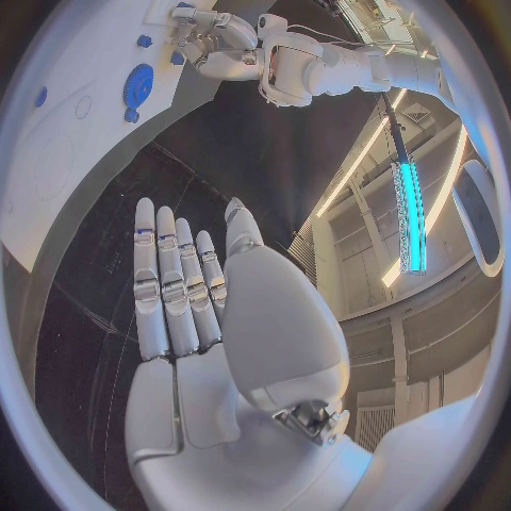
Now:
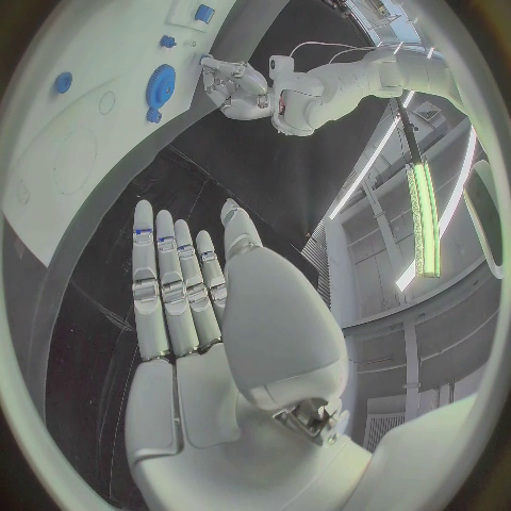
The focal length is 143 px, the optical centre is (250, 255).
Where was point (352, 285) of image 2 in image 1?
[339, 282]
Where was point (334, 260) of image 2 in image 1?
[321, 257]
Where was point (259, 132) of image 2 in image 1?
[245, 130]
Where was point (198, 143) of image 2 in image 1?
[183, 140]
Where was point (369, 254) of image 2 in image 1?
[356, 251]
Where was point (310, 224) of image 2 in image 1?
[296, 221]
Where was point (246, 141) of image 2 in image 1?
[232, 138]
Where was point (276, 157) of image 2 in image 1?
[262, 154]
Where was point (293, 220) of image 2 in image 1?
[279, 218]
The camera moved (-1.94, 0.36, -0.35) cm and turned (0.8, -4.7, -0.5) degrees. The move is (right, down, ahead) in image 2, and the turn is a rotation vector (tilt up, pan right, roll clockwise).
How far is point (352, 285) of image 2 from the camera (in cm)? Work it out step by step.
In image 1: (339, 282)
Lens distortion: too large to triangulate
Depth by eye ≈ 194.8 cm
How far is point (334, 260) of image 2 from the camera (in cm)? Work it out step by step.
In image 1: (321, 257)
Lens distortion: too large to triangulate
Depth by eye ≈ 176.6 cm
